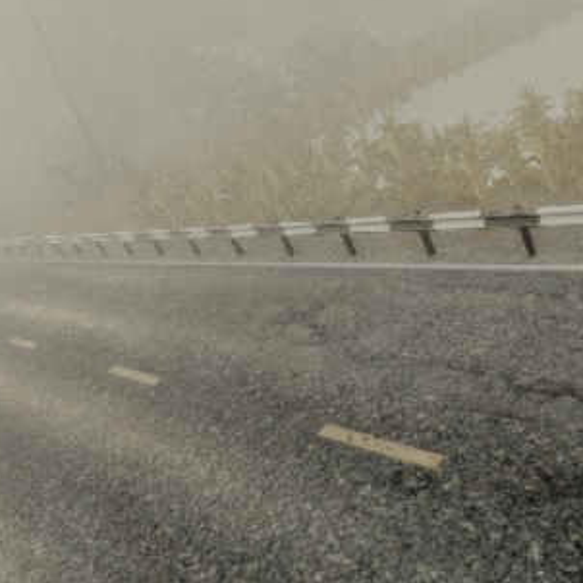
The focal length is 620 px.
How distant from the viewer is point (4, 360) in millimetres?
15571

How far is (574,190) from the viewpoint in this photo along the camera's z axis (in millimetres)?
10310

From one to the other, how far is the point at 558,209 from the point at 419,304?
244 centimetres

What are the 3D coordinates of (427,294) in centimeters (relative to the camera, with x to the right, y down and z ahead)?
(208, 3, 919)

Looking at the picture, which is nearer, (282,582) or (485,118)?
(282,582)

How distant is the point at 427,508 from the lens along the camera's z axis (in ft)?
18.9

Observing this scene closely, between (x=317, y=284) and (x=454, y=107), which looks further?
(x=454, y=107)

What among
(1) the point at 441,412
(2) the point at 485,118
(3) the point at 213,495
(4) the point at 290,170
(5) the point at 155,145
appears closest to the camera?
(1) the point at 441,412

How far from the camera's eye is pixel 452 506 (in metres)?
5.63

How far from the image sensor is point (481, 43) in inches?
979

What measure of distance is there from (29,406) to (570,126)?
454 inches

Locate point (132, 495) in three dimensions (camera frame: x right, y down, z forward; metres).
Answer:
(-1.84, 2.42, 8.38)

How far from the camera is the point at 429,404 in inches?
274

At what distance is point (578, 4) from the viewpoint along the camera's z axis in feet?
83.8

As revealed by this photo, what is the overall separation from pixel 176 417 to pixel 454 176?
24.6 ft

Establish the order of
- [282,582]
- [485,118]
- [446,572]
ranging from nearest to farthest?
[446,572], [282,582], [485,118]

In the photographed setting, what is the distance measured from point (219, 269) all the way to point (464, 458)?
31.5 ft

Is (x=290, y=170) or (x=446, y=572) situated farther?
(x=290, y=170)

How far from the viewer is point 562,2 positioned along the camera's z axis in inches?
982

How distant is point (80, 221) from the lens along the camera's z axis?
27.3 m
